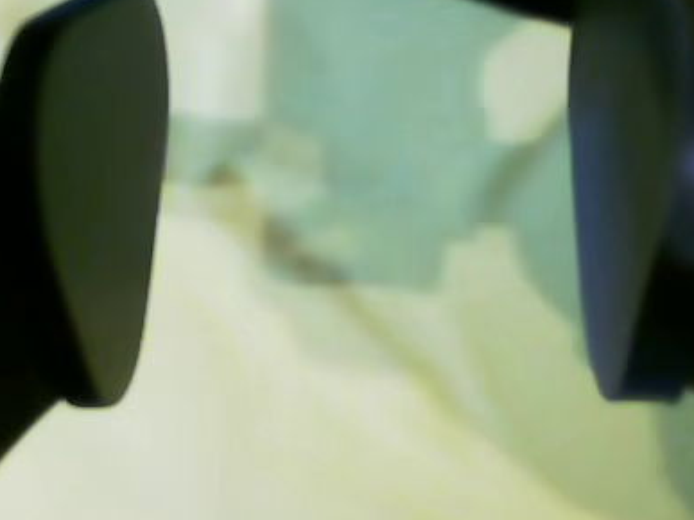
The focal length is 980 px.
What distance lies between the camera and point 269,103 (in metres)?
0.15

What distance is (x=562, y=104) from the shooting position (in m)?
0.14

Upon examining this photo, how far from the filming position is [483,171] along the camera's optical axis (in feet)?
0.48

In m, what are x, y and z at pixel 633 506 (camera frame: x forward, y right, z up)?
(0.187, 0.054, -0.045)

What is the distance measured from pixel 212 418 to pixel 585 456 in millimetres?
72

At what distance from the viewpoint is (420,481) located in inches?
7.77

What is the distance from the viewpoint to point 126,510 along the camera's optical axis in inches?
9.00

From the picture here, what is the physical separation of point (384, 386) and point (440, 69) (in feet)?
0.22

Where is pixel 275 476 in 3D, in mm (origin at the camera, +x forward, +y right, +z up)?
(207, -14, -43)

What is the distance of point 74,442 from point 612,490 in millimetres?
112

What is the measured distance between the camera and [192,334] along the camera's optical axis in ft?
0.61

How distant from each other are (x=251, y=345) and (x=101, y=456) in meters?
0.06

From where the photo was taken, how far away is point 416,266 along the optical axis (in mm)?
162

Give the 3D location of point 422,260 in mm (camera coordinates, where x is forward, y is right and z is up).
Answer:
(161, 12, 0)

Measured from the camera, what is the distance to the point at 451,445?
0.617 ft

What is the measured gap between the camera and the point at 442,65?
0.14 meters
